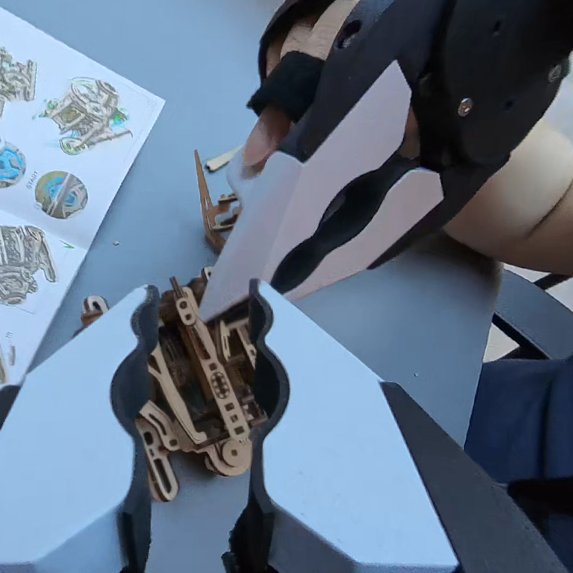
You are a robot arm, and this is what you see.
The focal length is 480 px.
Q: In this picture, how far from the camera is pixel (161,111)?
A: about 376 millimetres
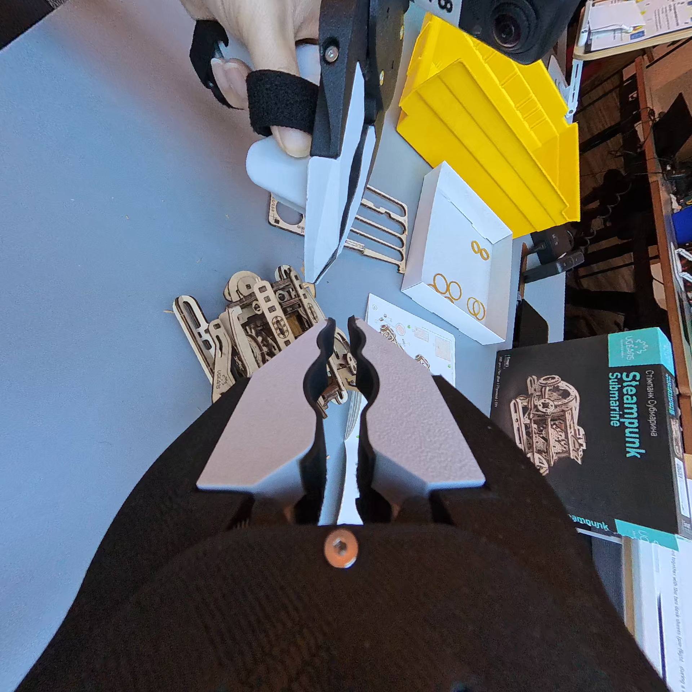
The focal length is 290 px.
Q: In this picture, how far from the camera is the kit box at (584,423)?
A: about 310 millimetres
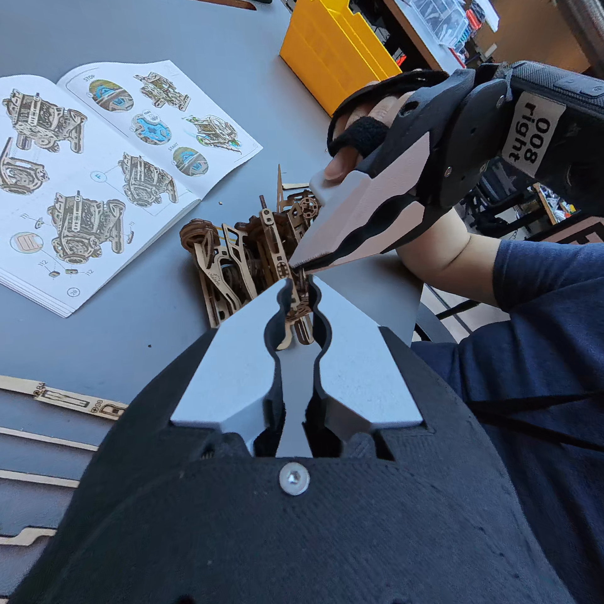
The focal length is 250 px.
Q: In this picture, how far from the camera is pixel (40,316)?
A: about 156 millimetres
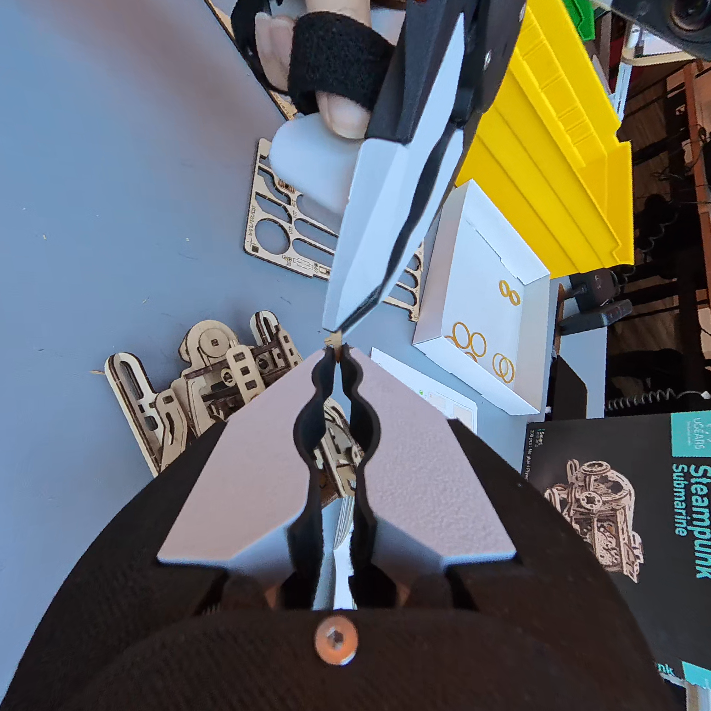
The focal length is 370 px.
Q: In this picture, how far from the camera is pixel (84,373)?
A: about 176 millimetres
